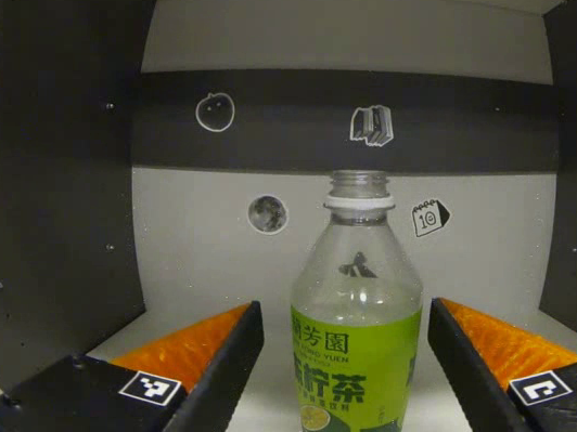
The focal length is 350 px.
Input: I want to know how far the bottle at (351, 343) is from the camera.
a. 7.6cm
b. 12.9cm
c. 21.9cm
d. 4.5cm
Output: b
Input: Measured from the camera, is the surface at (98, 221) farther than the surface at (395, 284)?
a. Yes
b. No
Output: a
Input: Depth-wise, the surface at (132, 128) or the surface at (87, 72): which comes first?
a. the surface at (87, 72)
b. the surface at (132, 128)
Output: a
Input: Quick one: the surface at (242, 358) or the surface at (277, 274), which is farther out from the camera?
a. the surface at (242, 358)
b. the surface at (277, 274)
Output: b
